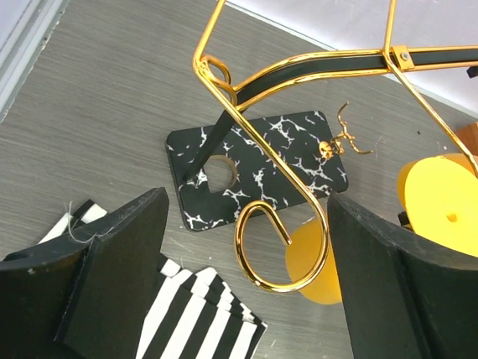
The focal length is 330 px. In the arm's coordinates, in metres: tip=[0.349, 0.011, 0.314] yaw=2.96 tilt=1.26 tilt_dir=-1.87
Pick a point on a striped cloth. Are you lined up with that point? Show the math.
Striped cloth: pixel (196, 320)
Going straight down, the gripper lands at: (168, 251)
Error right in the image ≈ 0.039 m
Error up in the image ≈ -0.080 m
Image right, in the arm's axes = (cos(yaw), sin(yaw)) = (cos(2.96), sin(2.96)) = (-0.984, 0.181)
Image up, in the arm's axes = (-sin(yaw), cos(yaw)) = (-0.181, -0.984)
Move = error right × image right + error up × image up = 0.039 × (-0.984, 0.181) + (-0.080) × (-0.181, -0.984) = (-0.024, 0.086) m
Goal = tip + move = (0.349, 0.011) + (-0.024, 0.086) = (0.325, 0.097) m
Distance to move = √((-0.024)² + 0.086²) = 0.089 m
Lined up (within 0.02 m)? 0.089 ≥ 0.02, so no
